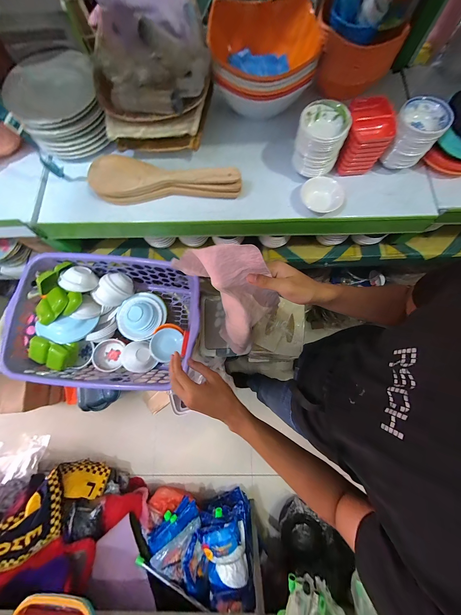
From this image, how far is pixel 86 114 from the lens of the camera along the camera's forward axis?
42.5 centimetres

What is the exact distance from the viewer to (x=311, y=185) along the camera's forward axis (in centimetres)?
43.5

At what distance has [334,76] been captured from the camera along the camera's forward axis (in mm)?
453

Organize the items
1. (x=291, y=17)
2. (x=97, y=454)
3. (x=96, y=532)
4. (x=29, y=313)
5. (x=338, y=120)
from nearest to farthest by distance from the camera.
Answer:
(x=338, y=120), (x=291, y=17), (x=29, y=313), (x=96, y=532), (x=97, y=454)

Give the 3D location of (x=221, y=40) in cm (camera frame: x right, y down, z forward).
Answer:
(-1.9, -57.0, 43.8)

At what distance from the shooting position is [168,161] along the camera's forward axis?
0.483 m

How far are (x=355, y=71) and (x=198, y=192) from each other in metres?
0.421

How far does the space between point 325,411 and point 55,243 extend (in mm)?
714

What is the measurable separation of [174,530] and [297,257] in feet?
4.201

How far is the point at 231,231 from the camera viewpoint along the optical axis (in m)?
0.465

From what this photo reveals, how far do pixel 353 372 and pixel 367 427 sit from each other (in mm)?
96

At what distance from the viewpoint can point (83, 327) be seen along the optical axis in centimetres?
56.3

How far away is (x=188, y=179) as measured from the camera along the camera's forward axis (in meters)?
0.422

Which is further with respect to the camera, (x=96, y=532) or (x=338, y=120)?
(x=96, y=532)

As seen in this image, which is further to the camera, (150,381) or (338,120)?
(150,381)

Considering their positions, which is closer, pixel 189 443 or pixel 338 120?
pixel 338 120

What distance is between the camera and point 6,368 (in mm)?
472

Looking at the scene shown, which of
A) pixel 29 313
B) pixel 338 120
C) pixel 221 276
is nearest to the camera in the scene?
pixel 221 276

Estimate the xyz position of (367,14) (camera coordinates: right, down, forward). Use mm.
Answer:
(273, -584, 408)

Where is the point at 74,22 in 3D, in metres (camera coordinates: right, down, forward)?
(-0.347, -0.634, 0.456)

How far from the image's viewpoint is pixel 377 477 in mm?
231

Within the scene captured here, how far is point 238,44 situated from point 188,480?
1.818 metres

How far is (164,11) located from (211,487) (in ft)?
5.854
